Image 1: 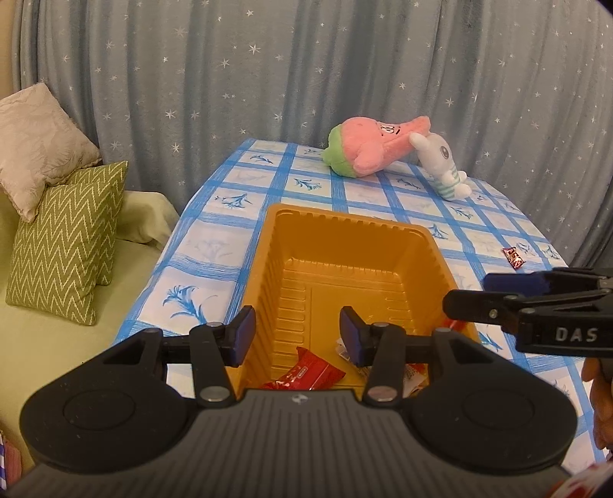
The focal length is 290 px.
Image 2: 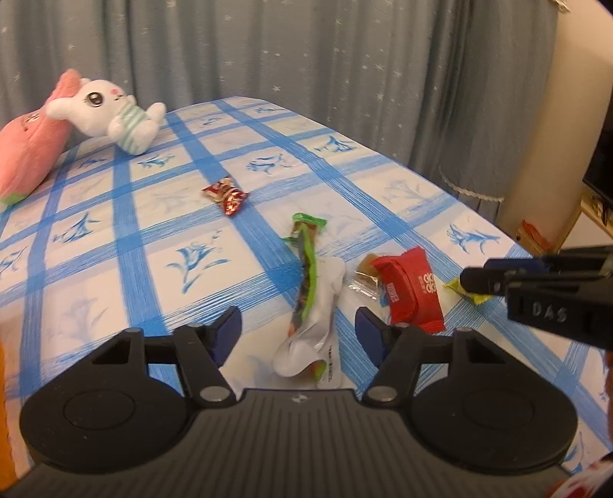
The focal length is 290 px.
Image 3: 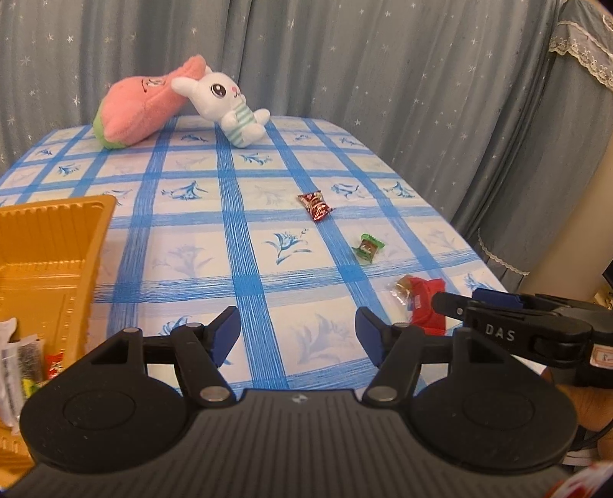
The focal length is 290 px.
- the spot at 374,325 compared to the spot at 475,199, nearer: The spot at 374,325
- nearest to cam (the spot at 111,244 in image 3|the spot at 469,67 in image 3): The spot at 111,244 in image 3
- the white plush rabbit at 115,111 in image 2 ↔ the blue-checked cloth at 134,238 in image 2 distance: 22.9 centimeters
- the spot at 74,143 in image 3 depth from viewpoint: 45.1 centimeters
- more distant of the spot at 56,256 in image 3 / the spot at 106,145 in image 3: The spot at 106,145 in image 3
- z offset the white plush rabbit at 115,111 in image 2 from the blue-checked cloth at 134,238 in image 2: 7.7 centimeters
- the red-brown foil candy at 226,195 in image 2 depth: 27.9 centimeters
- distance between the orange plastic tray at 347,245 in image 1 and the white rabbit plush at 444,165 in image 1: 35.0 centimeters
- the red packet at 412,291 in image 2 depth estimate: 17.5 centimeters
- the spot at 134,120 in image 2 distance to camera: 34.6 centimeters
